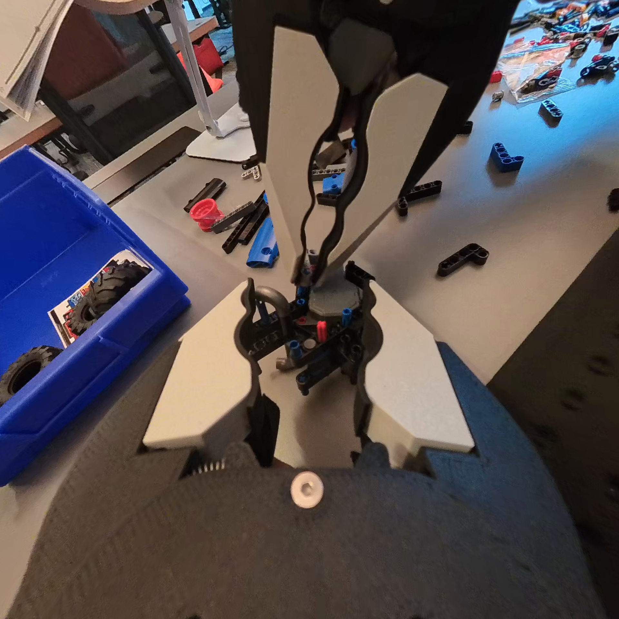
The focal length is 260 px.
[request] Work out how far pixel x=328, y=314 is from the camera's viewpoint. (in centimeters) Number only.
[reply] 14.6
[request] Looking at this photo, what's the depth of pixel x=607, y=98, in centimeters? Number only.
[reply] 22.4
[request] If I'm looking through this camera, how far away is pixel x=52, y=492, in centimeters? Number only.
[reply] 17.9
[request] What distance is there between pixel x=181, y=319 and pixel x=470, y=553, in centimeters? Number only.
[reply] 23.6
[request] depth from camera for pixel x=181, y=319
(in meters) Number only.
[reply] 0.230
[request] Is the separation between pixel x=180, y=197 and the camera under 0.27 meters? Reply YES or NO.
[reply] NO
